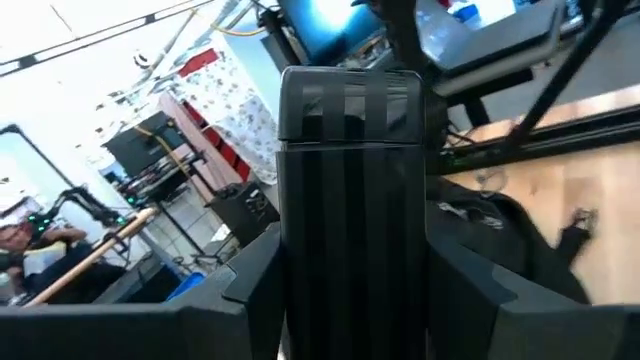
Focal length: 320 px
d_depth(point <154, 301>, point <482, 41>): 143.5 cm
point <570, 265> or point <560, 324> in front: point <560, 324>
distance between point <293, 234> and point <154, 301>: 279.0 cm
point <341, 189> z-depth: 8.2 cm
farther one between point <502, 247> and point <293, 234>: point <502, 247>
